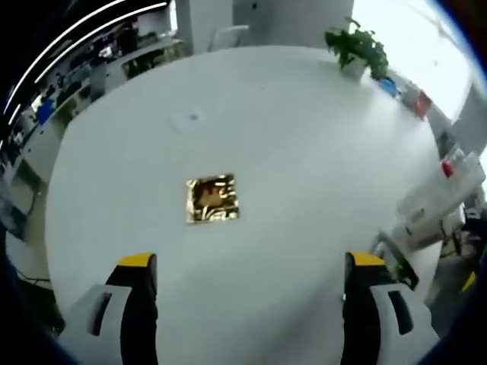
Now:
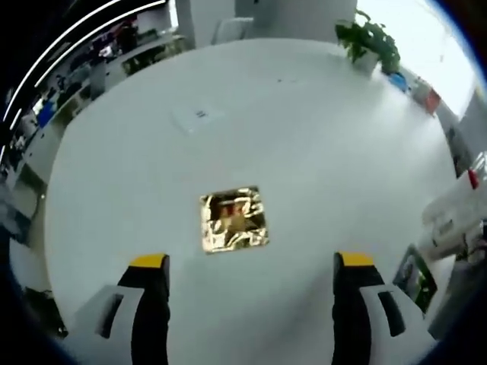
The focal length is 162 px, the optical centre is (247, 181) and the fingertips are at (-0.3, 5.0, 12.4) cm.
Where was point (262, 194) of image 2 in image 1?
[237, 180]
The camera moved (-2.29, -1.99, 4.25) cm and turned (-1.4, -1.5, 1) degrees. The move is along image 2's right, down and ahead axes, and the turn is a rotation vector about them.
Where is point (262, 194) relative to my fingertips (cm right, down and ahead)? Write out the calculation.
Match in image 1: (237, 180)
Lens distortion: small
With the camera's turn undone = (237, 180) rotated by (1.4, 1.5, -1) degrees = (241, 176)
Disparity in x = 241 - 262 = -21 px
Pixels from centre = 241 - 247 = -6 px
Depth = (focal length × move right - pixels from centre × move ahead) / disparity = (162 × (-2.29) - (-6) × 4.25) / (-21) = (-370.98 - (-25.5)) / (-21) = -345.48 / (-21) = 16.5 cm
Right of the camera = (x - centre x) × depth / focal length = (262 - 247) × 16.5 / 162 = 1.5 cm
Down from the camera = (y - centre y) × depth / focal length = (194 - 181) × 16.5 / 162 = 1.3 cm
From the fingertips = (right, down, depth) - fingertips = (1.5, 1.3, 16.5) - (-0.3, 5.0, 12.4) = (1.8, -3.7, 4.1) cm
Would the fingertips close on that exact spot? no
